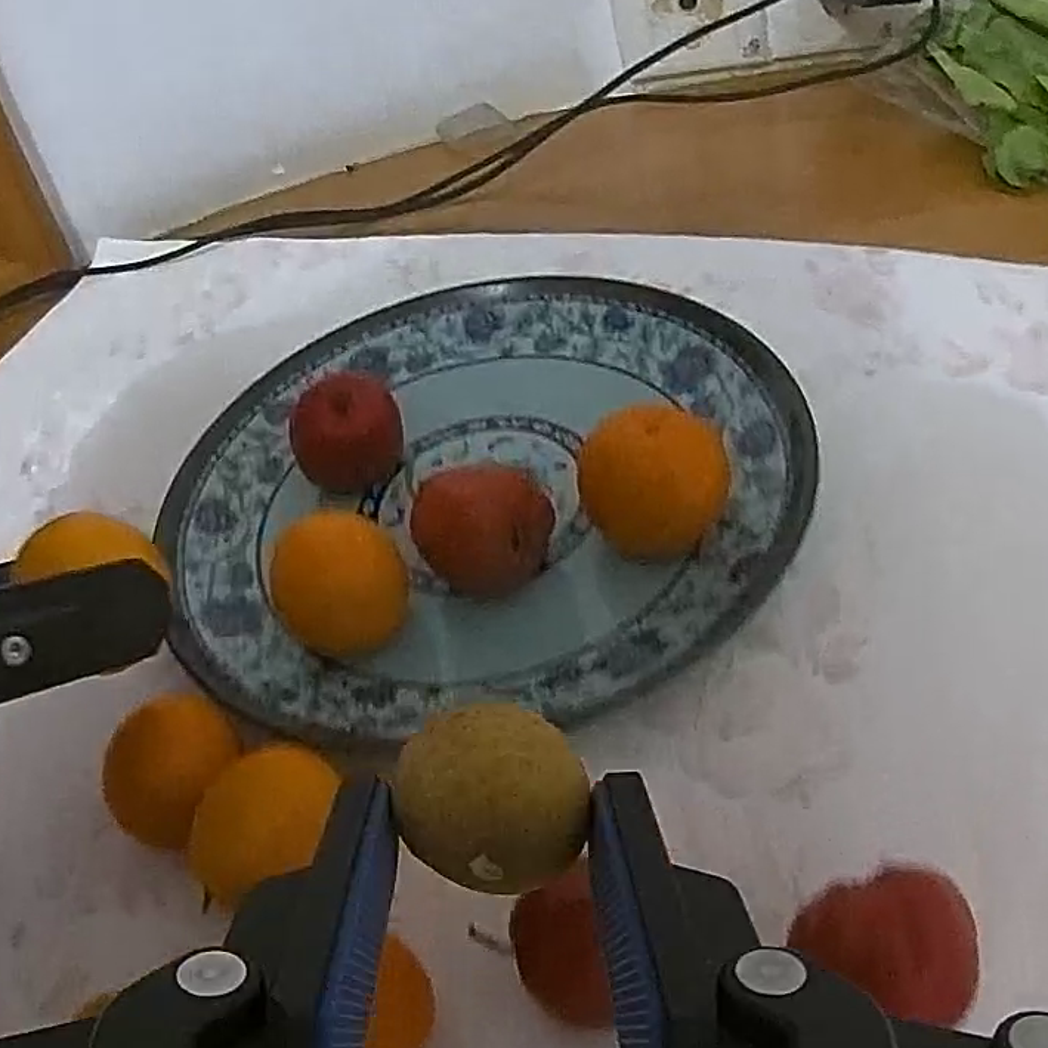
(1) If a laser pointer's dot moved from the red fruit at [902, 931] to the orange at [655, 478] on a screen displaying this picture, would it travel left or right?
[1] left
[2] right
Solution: 1
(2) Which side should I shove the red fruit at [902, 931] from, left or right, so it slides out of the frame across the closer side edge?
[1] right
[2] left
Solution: 2
